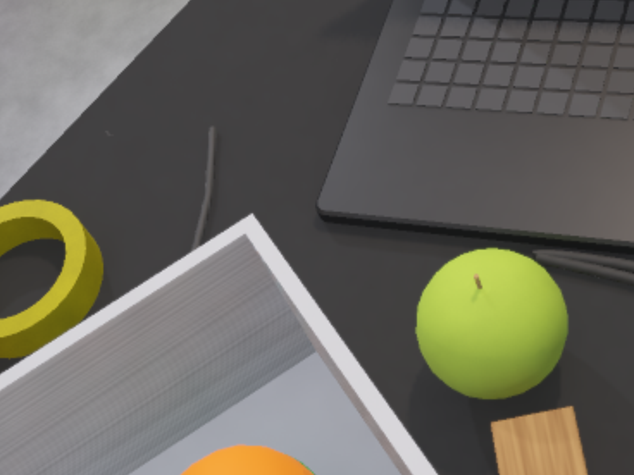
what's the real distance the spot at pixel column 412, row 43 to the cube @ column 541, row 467 About 32.1 centimetres
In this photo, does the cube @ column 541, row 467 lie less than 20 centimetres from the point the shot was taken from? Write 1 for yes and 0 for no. 0
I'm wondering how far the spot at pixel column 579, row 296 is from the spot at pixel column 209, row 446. About 21.9 centimetres
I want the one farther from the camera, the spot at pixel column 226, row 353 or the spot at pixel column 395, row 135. The spot at pixel column 395, row 135
